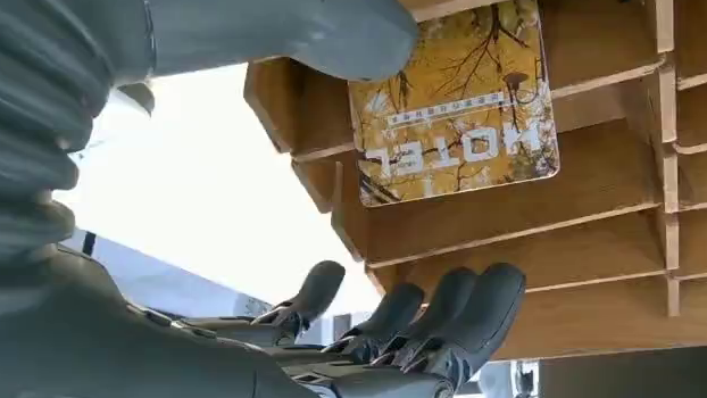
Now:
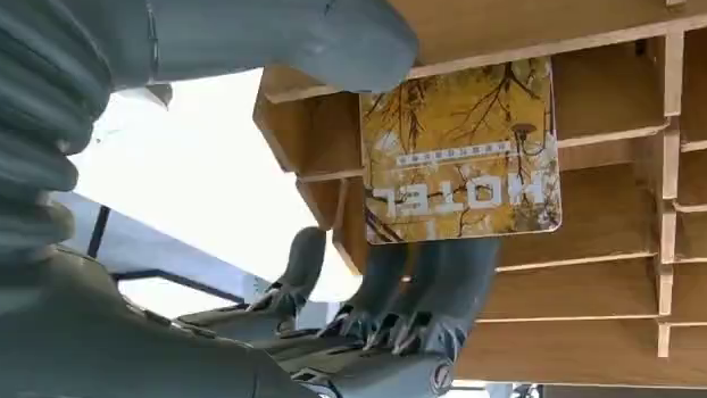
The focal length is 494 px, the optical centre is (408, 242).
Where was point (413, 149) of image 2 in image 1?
[404, 108]
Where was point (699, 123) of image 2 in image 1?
[693, 58]
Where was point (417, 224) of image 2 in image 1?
[413, 182]
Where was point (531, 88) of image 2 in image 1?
[520, 37]
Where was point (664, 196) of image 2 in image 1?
[663, 139]
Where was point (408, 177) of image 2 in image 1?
[401, 136]
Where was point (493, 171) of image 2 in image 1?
[488, 122]
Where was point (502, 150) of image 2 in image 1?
[495, 101]
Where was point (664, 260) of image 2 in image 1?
[668, 210]
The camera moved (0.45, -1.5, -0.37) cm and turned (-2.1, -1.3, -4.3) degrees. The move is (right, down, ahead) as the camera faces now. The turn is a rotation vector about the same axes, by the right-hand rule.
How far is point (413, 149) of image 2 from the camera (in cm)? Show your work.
Same point in image 1: (404, 108)
Lens distortion: small
Without the rotation = (404, 108) rotated by (2.1, 1.3, 4.3) degrees = (426, 89)
Parallax in y = 89 - 149 = -60 px
Pixels from centre = 89 - 242 = -153 px
Depth = (focal length * move down - pixels from centre * move ahead) / parallax = (494 * (-1.5) - (-153) * (-0.37)) / (-60) = (-741 - 56.61) / (-60) = -797.61 / (-60) = 13.3 cm
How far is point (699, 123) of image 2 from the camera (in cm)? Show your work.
Same point in image 1: (693, 58)
Lens distortion: small
Without the rotation = (693, 58) rotated by (2.1, 1.3, 4.3) degrees = (726, 57)
Parallax in y = 57 - 123 = -66 px
Pixels from centre = 57 - 242 = -185 px
Depth = (focal length * move down - pixels from centre * move ahead) / parallax = (494 * (-1.5) - (-185) * (-0.37)) / (-66) = (-741 - 68.45) / (-66) = -809.45 / (-66) = 12.3 cm
